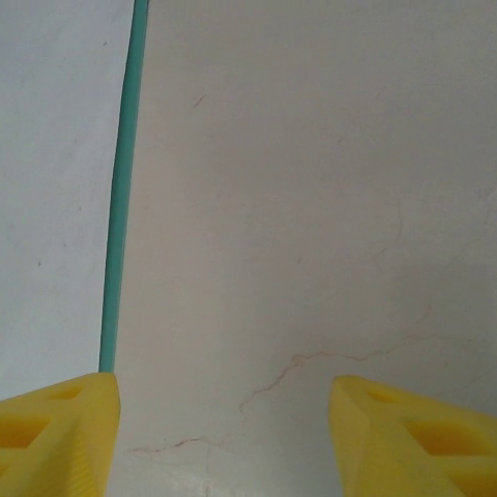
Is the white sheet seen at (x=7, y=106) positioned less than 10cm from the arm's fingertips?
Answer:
No.
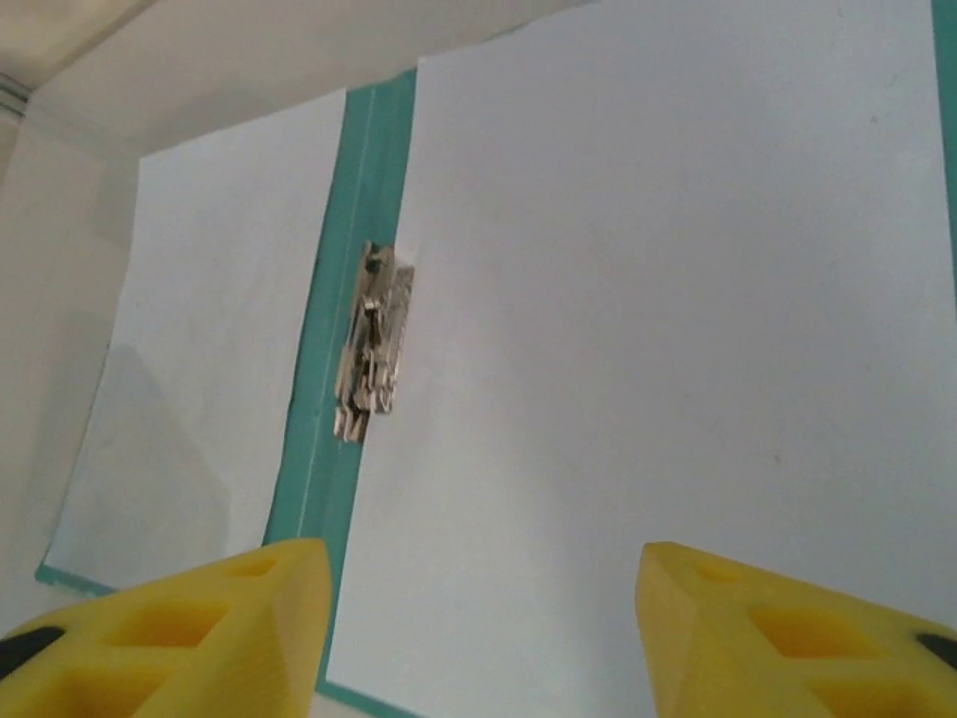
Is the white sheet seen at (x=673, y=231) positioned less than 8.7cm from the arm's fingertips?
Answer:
No.
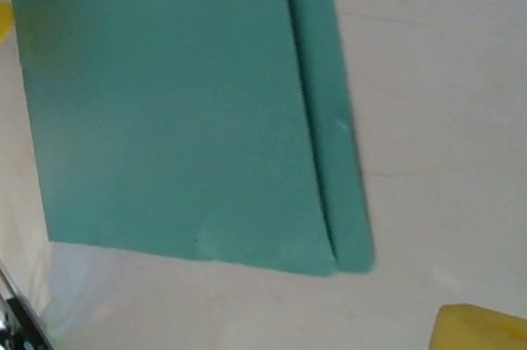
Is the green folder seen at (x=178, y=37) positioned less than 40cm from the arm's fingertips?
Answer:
Yes.
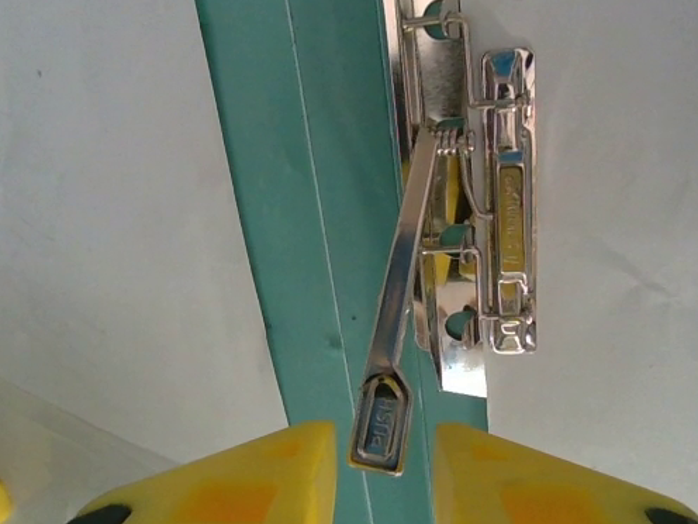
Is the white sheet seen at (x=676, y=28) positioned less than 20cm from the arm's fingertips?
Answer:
Yes.
